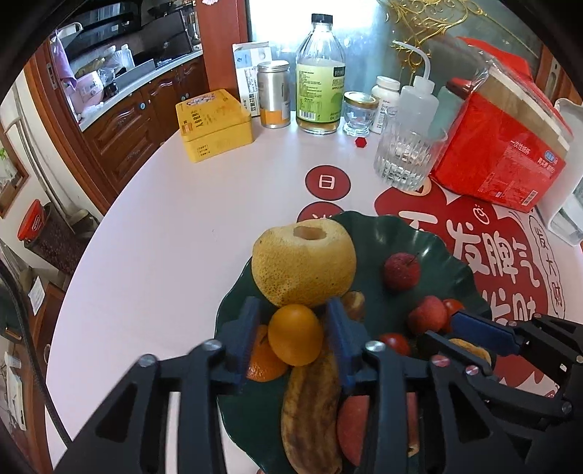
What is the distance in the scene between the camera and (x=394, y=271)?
0.17 m

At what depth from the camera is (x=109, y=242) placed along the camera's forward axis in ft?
0.72

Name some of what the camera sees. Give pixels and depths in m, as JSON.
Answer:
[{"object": "desk", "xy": [175, 233], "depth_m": 0.225}, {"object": "bottle", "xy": [320, 69], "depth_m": 0.228}]

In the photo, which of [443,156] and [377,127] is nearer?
[443,156]

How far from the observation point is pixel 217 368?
6.9 centimetres

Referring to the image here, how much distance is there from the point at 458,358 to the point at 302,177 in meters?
0.25

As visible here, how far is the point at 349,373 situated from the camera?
0.07 meters

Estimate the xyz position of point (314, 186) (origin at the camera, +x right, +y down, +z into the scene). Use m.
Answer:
(0.029, -0.072, 0.259)

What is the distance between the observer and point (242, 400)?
12.6 centimetres

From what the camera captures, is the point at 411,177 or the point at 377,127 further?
the point at 377,127

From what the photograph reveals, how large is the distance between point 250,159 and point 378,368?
28.9cm

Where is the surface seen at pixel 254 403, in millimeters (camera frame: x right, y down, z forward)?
(-25, 108, 127)

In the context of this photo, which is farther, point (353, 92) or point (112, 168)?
point (112, 168)

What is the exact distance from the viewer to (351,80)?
0.30 m

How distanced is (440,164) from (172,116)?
154.3 centimetres

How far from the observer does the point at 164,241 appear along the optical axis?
220mm

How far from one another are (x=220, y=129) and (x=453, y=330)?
0.34m

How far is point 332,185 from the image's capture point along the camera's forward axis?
10.20 inches
